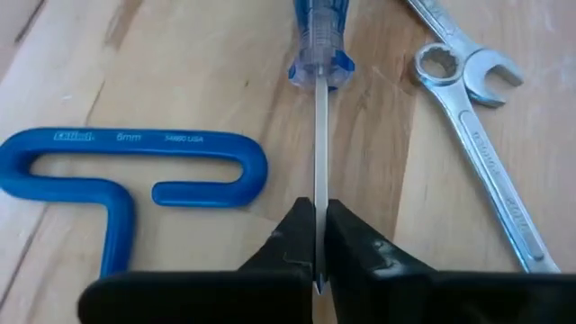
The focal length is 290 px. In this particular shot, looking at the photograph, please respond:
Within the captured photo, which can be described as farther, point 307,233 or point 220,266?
point 220,266

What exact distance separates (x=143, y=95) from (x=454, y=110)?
12.8 cm

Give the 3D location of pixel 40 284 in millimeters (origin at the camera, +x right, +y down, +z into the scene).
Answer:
(-90, 43, 103)

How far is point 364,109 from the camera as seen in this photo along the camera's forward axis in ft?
0.394

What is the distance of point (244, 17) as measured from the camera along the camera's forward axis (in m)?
0.132

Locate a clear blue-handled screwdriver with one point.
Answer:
(319, 54)

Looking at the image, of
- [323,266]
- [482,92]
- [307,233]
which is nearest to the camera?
[307,233]

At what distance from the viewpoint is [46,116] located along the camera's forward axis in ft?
0.392

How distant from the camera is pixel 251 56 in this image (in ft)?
0.415

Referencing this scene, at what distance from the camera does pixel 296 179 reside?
0.113m

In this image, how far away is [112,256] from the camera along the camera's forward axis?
3.98 inches

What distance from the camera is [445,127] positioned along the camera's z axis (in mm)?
118

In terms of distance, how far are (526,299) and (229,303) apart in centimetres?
3.6

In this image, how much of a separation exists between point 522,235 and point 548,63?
0.078 meters

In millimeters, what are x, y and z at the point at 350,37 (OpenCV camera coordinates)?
(26, -56, 129)

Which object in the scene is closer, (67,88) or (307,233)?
(307,233)

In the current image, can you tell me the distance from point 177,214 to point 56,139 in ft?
0.183

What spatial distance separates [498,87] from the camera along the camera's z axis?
0.402 feet
